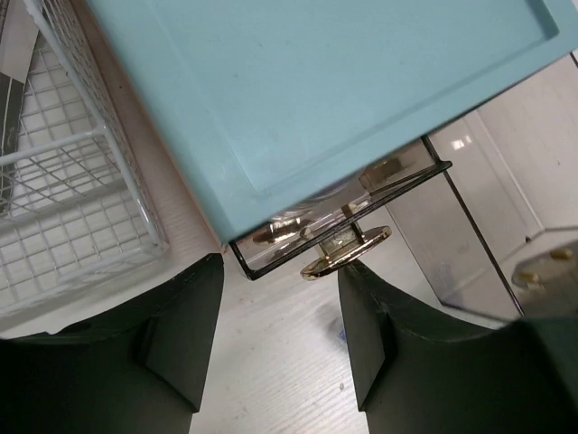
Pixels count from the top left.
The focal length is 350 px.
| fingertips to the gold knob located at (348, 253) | 0.030m |
